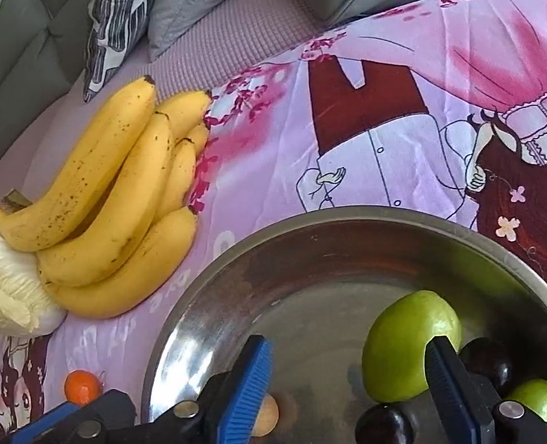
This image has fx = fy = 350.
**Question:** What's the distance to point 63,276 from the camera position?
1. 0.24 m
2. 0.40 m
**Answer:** 1

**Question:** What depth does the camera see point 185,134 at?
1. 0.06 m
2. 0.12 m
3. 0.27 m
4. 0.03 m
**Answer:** 3

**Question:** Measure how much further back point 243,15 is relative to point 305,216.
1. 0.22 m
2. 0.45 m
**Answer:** 1

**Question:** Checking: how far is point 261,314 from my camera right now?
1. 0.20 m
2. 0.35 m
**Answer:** 1

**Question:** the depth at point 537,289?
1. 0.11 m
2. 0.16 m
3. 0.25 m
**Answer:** 1

